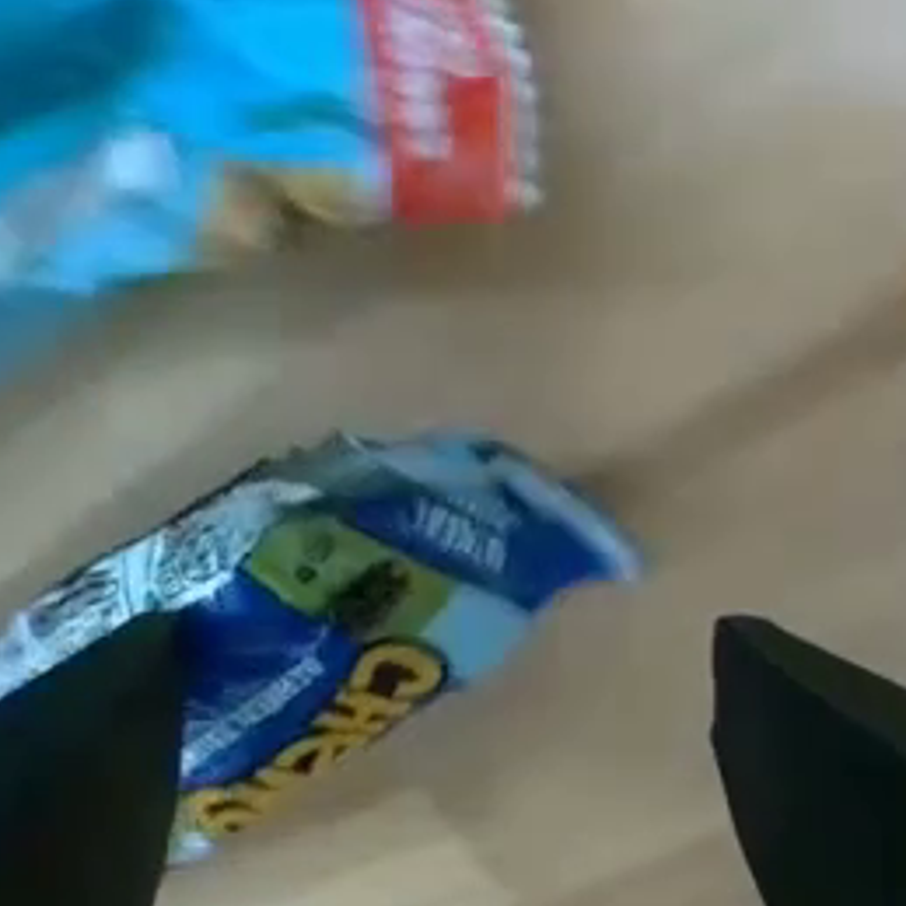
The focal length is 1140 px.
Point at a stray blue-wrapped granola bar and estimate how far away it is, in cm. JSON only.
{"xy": [355, 575], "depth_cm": 10.1}
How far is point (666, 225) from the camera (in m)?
0.103
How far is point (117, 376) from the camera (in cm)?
12.1
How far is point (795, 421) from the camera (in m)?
0.110
